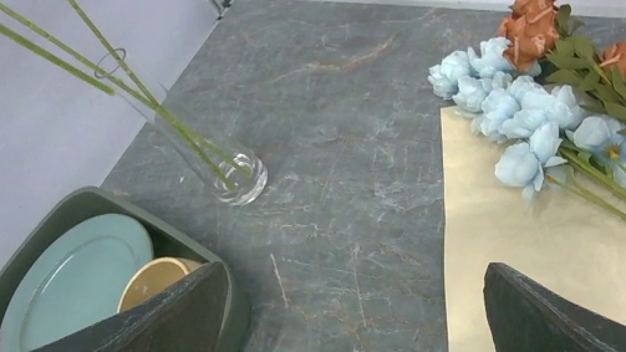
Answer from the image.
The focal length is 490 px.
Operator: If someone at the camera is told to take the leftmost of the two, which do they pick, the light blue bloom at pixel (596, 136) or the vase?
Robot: The vase
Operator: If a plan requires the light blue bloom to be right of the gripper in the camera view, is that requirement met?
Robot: Yes
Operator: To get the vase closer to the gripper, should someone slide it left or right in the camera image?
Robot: Right
